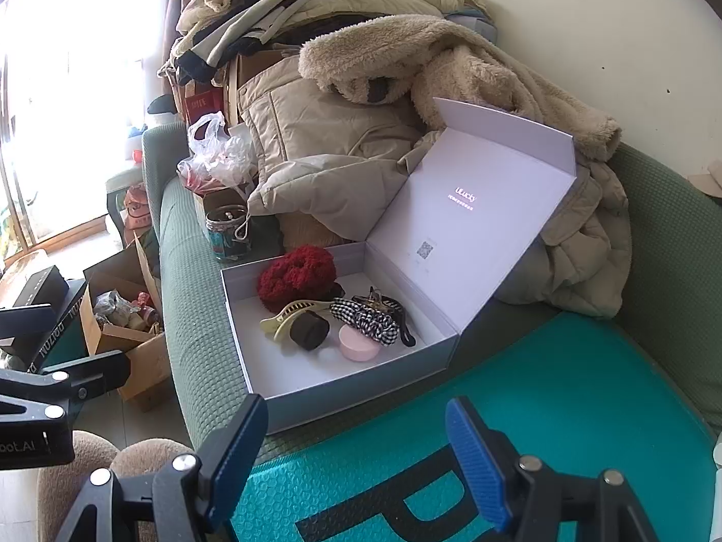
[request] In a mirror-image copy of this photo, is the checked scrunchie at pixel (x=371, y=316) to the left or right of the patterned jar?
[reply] left
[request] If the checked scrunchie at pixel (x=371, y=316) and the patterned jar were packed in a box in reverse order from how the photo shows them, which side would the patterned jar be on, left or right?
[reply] right
